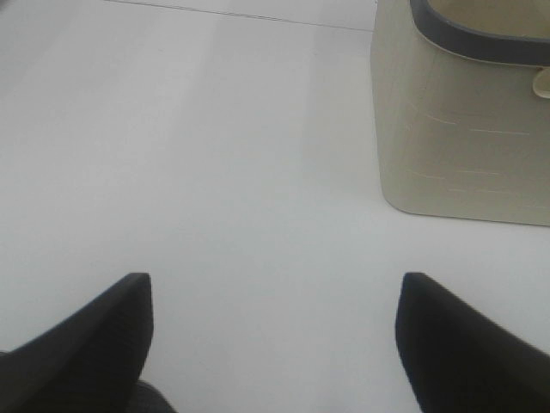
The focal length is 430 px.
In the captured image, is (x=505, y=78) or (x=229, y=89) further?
(x=229, y=89)

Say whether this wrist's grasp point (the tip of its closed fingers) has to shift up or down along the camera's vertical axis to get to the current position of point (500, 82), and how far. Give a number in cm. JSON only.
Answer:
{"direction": "up", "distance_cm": 10.9}

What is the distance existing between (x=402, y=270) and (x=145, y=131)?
32.9 cm

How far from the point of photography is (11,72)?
577 mm

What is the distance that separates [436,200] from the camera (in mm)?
420

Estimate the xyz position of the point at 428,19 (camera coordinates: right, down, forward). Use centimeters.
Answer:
(10.7, -12.0, 30.3)

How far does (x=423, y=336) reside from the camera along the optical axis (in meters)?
0.104

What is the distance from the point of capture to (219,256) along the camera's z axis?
0.405 meters

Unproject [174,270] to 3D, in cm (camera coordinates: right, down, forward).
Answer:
(-9.3, 7.2, 39.4)

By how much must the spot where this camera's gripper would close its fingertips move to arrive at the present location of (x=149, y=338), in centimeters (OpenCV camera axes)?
(-3.4, 0.9, -0.2)

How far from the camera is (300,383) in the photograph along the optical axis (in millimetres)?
335

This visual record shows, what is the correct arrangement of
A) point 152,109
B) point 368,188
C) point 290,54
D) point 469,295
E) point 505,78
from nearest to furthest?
point 505,78 → point 469,295 → point 368,188 → point 152,109 → point 290,54

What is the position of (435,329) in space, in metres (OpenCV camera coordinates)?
(0.036, 0.031, 0.098)

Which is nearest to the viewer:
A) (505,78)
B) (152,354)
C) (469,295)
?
(505,78)

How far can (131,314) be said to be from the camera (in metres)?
0.102

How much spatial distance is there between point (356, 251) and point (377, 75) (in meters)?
0.235

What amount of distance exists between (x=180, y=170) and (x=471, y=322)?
1.356 feet

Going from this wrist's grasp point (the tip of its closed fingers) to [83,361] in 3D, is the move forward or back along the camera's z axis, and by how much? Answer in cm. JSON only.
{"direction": "back", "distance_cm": 4.1}

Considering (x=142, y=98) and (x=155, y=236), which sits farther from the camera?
(x=142, y=98)

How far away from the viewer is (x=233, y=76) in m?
0.592

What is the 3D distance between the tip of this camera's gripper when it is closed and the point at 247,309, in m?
0.263

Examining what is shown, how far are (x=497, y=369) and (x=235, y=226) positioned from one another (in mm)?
362

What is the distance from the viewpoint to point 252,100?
1.839 feet

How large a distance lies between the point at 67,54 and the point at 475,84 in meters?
0.539

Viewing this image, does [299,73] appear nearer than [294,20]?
Yes

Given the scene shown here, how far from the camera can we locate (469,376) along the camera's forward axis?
3.29 inches

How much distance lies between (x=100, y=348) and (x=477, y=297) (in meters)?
0.375
